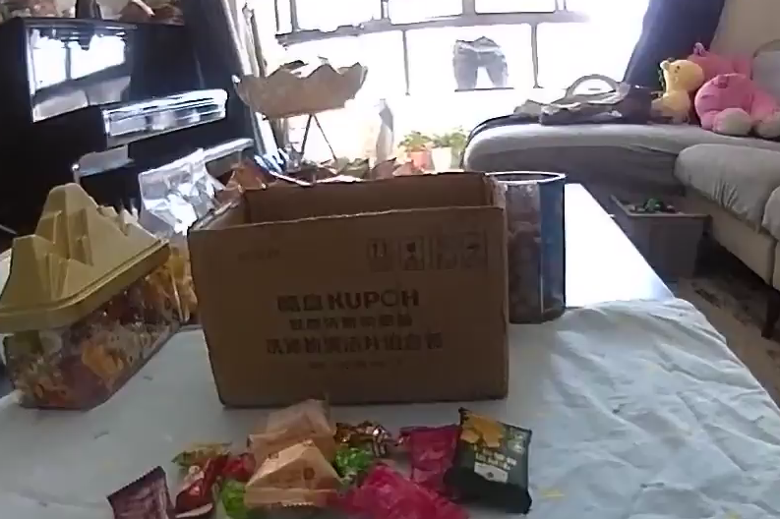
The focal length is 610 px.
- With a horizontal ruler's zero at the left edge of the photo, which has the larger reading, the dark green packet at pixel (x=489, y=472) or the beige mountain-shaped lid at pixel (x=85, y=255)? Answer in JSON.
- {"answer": "the dark green packet"}
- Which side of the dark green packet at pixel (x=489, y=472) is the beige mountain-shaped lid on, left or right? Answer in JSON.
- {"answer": "left"}
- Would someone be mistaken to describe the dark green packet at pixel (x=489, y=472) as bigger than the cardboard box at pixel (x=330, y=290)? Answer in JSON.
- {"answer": "yes"}
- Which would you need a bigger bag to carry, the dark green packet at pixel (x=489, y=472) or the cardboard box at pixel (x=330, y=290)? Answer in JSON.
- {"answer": "the cardboard box"}
